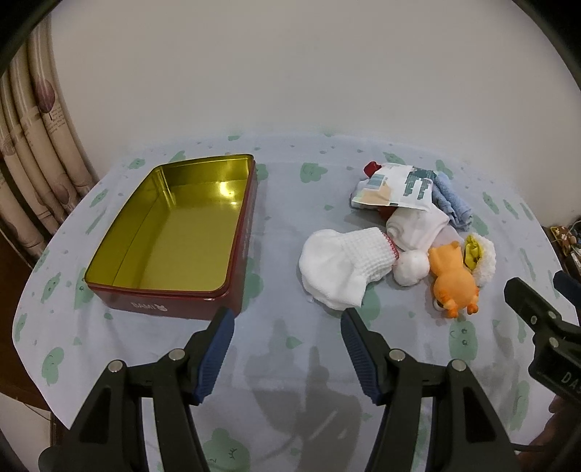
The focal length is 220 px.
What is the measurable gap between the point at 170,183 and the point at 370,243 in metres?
0.33

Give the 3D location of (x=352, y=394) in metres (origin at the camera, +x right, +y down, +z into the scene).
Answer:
(0.054, 0.118, 0.150)

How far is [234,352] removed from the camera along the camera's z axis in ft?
0.59

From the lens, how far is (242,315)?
20.3 cm

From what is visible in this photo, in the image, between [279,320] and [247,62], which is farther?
[247,62]

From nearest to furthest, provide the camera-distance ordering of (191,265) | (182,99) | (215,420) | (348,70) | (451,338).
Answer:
(215,420) → (451,338) → (191,265) → (348,70) → (182,99)

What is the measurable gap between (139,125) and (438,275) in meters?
0.71

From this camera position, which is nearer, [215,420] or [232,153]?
[215,420]

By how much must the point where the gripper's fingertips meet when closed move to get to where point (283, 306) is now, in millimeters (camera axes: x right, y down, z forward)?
(-3, 19, 78)

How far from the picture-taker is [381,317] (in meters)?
0.20

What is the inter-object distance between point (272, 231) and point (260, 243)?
0.081 ft

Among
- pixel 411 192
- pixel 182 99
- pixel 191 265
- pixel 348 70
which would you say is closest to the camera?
pixel 411 192

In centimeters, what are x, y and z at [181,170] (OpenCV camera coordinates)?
(-17.4, -13.2, 32.4)

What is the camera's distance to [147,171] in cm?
40.3

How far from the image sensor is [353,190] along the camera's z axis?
32.3 cm

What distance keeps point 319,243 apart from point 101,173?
844 mm

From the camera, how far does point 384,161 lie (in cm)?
38.4

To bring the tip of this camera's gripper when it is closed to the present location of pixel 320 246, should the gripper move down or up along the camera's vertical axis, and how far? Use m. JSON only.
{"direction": "up", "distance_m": 0.039}

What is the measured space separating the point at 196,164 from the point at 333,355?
0.33 m

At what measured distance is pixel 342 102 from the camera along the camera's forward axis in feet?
1.26

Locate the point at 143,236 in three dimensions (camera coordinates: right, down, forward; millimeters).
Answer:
(-204, -19, 273)

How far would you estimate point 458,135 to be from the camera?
0.36m

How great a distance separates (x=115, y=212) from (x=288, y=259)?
0.33 m

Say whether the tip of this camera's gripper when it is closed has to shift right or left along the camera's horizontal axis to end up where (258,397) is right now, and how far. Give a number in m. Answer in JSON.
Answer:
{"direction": "left", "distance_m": 0.022}

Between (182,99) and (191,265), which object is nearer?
(191,265)

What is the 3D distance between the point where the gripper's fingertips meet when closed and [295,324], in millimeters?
74

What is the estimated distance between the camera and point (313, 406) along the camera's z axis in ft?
0.48
